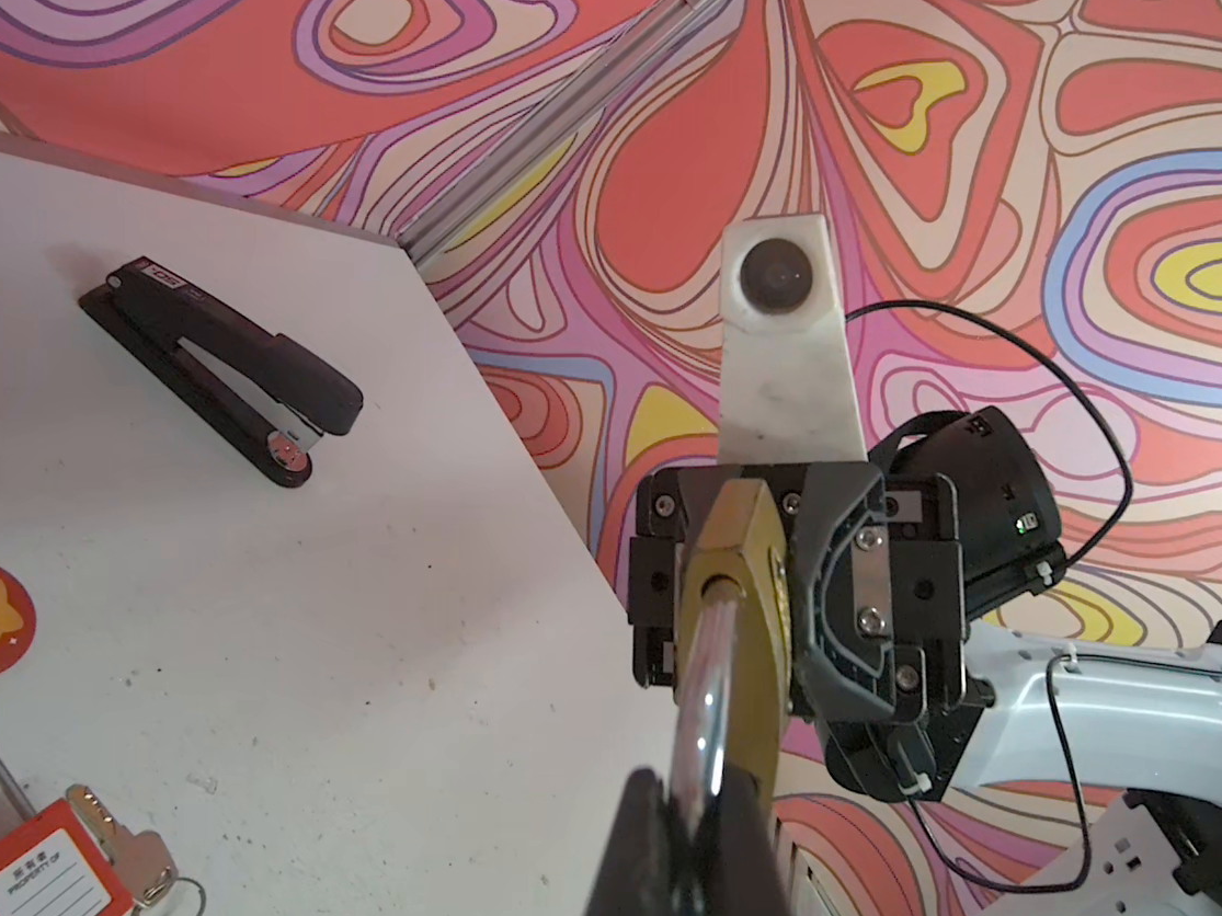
the black stapler near x=249, y=379 is the destination; in depth from the camera, the padlock near x=23, y=909 goes farther
Looking at the image, the black stapler near x=249, y=379 is positioned relative to the key near x=139, y=855 in this vertical direction: up.
Pushing the key near x=139, y=855 to the black stapler near x=249, y=379 moves it, in depth from the camera, farther
